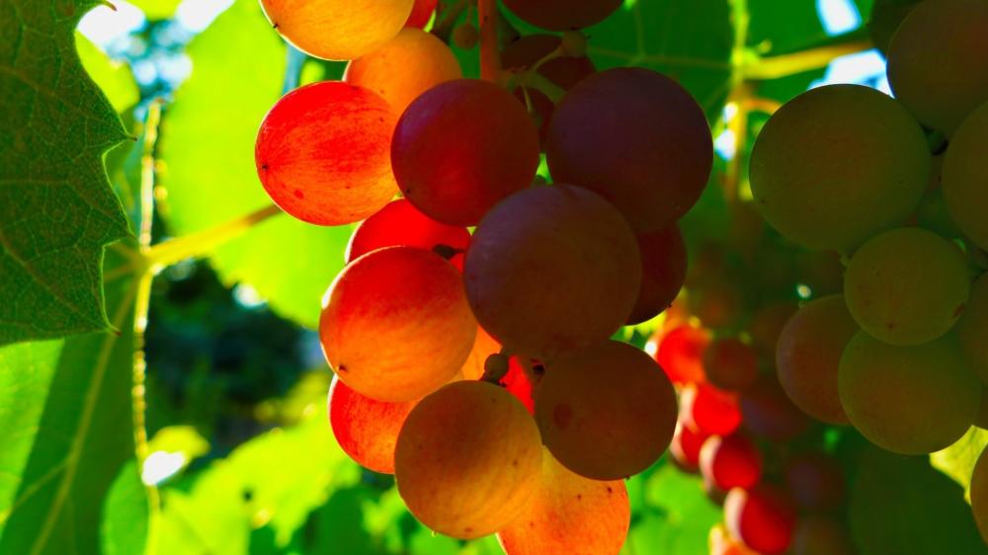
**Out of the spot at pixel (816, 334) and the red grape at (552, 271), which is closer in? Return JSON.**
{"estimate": "red grape at (552, 271)"}

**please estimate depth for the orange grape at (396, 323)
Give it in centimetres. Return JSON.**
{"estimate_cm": 16.3}

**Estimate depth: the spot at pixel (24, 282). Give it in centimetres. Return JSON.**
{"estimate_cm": 16.8}

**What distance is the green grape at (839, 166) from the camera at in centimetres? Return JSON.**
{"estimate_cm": 16.0}

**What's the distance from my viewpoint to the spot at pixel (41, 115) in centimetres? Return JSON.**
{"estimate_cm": 16.8}

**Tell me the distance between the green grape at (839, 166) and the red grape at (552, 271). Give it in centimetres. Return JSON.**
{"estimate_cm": 3.7}

